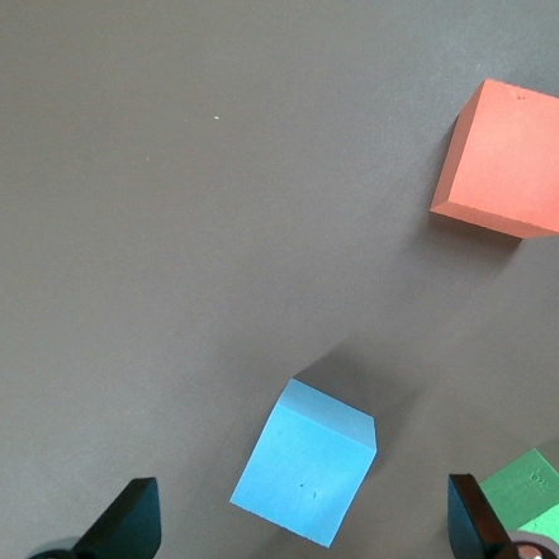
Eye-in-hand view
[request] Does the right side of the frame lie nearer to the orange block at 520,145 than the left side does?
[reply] Yes
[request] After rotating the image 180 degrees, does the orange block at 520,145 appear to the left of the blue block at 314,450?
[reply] Yes
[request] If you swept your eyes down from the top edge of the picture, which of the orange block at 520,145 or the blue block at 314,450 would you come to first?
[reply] The orange block
